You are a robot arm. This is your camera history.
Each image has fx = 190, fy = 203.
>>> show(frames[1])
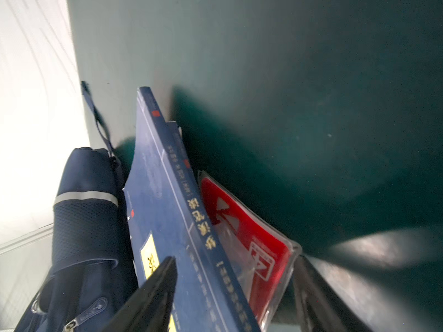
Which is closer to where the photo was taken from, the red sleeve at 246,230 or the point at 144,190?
the red sleeve at 246,230

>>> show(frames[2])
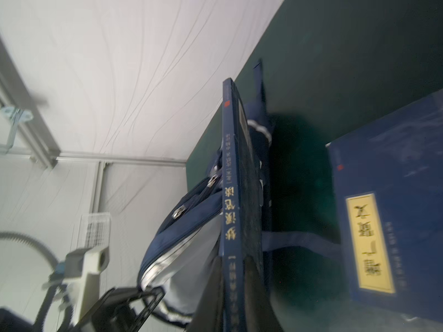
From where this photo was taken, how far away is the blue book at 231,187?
96 millimetres

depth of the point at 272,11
422 millimetres

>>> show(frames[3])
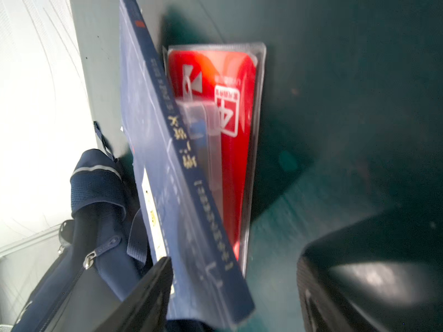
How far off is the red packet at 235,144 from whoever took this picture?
103 millimetres

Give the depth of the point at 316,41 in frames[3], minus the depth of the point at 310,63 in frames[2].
-260 millimetres

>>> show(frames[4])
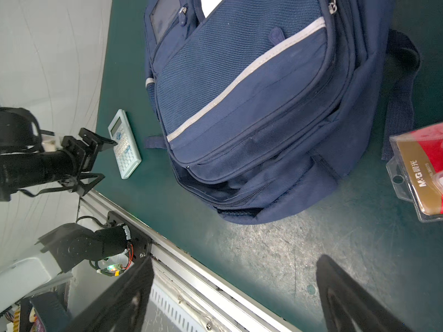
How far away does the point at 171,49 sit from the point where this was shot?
298 millimetres

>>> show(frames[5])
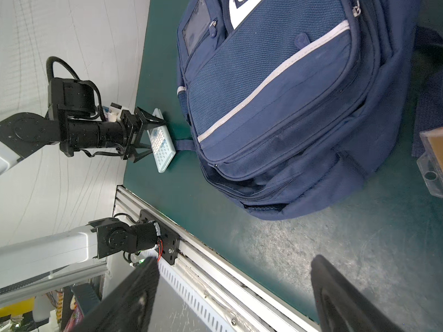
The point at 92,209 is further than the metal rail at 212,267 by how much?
352 millimetres

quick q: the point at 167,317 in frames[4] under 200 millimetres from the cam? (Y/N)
N

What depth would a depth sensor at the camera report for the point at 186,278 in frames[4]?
370 millimetres

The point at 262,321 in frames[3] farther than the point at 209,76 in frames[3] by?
35 millimetres

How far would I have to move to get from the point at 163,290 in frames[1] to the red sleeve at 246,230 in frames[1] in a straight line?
56 millimetres

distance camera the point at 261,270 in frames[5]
310 millimetres

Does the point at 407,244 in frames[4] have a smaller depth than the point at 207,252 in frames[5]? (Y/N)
Y

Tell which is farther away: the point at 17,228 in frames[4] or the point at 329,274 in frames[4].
the point at 17,228 in frames[4]

